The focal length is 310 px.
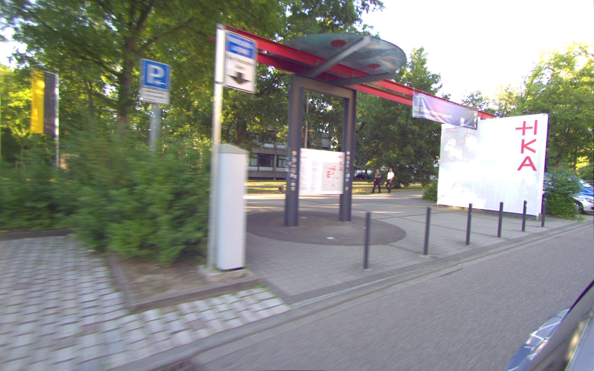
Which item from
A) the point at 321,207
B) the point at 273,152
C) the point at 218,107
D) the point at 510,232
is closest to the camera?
the point at 218,107

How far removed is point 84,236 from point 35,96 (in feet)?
71.8

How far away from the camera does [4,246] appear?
16.5 ft

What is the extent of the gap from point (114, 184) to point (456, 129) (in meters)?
14.3

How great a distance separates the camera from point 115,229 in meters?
4.31

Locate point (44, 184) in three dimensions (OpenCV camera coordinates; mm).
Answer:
(-5031, 54, 6225)

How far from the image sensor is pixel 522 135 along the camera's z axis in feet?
40.0

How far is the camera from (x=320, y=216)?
9.63 meters

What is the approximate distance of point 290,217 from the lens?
26.5 ft

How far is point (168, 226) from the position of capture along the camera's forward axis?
4.54 m

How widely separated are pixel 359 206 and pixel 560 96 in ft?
64.4

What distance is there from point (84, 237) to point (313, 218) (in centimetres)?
583

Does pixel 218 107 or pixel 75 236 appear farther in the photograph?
pixel 75 236

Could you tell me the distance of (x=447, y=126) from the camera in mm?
14598

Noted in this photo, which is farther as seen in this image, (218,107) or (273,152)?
(273,152)

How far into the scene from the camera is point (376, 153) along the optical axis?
32224 millimetres

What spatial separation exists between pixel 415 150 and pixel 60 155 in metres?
24.8

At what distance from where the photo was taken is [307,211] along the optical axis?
1051 centimetres

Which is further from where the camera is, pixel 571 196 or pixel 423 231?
pixel 571 196

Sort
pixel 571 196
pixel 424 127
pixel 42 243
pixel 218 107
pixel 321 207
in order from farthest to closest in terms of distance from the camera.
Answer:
1. pixel 424 127
2. pixel 571 196
3. pixel 321 207
4. pixel 42 243
5. pixel 218 107

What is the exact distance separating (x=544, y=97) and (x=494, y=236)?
21.0 metres

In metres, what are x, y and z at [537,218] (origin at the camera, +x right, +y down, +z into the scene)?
(9.21, 1.31, 11.57)

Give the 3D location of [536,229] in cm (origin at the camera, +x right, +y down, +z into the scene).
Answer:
(725, 137, 913)
